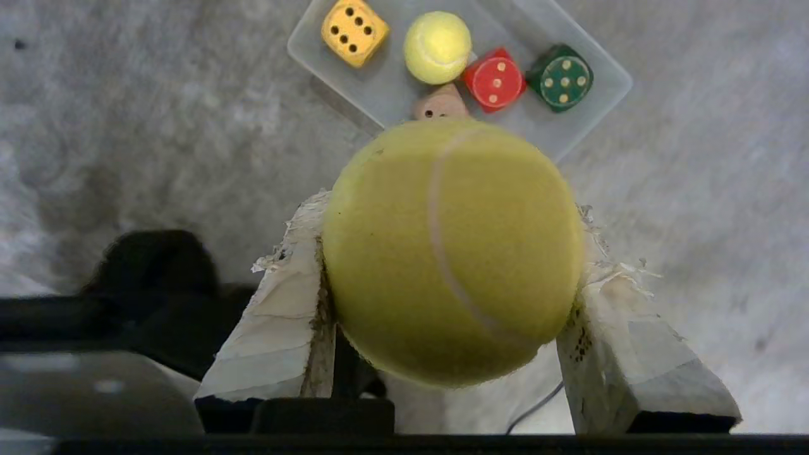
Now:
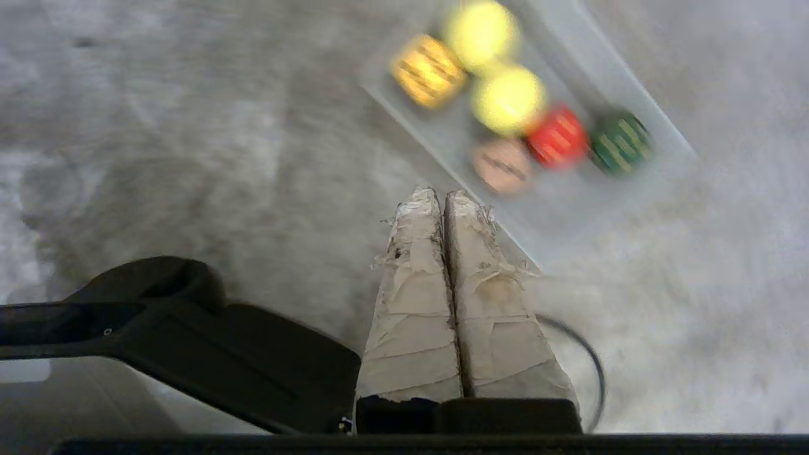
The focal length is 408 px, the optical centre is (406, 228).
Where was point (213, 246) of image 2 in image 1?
[186, 227]
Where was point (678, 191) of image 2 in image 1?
[633, 121]
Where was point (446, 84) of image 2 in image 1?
[371, 40]
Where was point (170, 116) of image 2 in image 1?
[120, 108]
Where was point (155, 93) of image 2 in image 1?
[101, 87]
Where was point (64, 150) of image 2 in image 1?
[30, 154]
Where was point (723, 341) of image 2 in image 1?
[698, 268]
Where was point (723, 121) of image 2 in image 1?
[672, 40]
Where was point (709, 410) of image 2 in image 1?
[691, 337]
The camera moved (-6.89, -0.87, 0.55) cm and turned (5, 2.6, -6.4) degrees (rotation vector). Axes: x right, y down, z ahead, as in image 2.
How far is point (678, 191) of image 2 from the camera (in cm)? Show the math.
Match in image 1: (633, 121)
Lens distortion: small
With the camera's turn undone = (633, 121) rotated by (-5, -2.6, 6.4) degrees = (614, 184)
Shift in x = 614 - 678 = -64 px
Pixels from centre = 614 - 406 = 208 px
Depth = (focal length × move right - pixels from centre × move ahead) / shift = (408 × (-6.89) - 208 × 0.55) / (-64) = (-2811.12 - 114.4) / (-64) = -2925.52 / (-64) = 45.7 cm
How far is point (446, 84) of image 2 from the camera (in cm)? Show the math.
Match in image 1: (371, 40)
Lens distortion: small
With the camera's turn undone = (371, 40) rotated by (-5, -2.6, 6.4) degrees = (372, 77)
Shift in x = 372 - 446 = -74 px
Pixels from centre = 372 - 406 = -34 px
Depth = (focal length × move right - pixels from centre × move ahead) / shift = (408 × (-6.89) - (-34) × 0.55) / (-74) = (-2811.12 - (-18.7)) / (-74) = -2792.42 / (-74) = 37.7 cm
